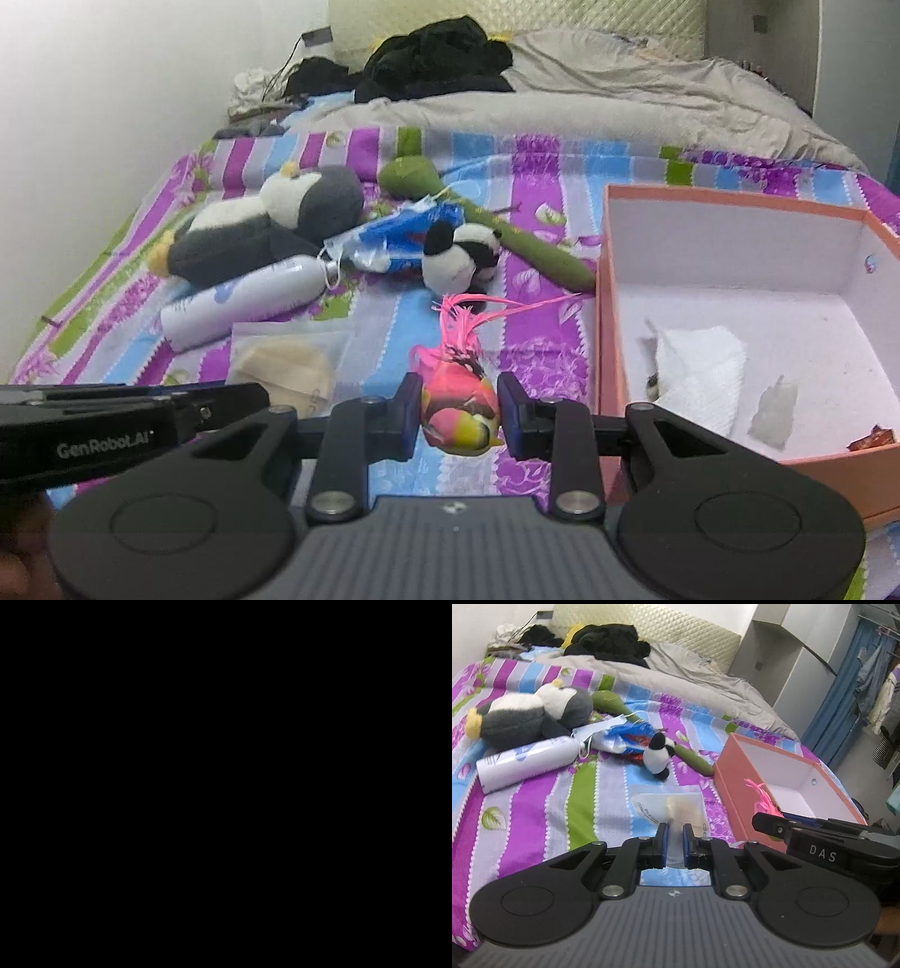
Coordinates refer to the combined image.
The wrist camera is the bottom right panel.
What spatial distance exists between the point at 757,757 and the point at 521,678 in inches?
31.40

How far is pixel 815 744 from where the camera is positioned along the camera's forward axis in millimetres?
2171

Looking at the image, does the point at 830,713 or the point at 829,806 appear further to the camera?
the point at 830,713

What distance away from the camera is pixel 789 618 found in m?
1.218

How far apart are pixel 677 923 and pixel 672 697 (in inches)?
29.12

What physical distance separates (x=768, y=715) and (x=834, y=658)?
174.6 centimetres

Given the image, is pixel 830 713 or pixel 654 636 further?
pixel 830 713

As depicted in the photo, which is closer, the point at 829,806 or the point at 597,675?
the point at 829,806

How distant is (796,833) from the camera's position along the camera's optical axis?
13.0cm

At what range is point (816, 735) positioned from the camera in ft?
6.993

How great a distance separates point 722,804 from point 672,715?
15.60 inches

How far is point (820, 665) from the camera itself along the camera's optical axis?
1604 millimetres

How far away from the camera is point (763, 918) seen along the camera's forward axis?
0.044 metres

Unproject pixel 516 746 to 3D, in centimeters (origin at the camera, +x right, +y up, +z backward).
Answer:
(-31.0, 6.5, -31.7)

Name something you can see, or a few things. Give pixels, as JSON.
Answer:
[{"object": "clear pouch", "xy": [673, 805]}]

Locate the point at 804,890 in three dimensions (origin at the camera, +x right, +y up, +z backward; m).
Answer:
(0.042, -0.037, -0.052)

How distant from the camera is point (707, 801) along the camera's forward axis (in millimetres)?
403

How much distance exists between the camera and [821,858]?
0.346 ft
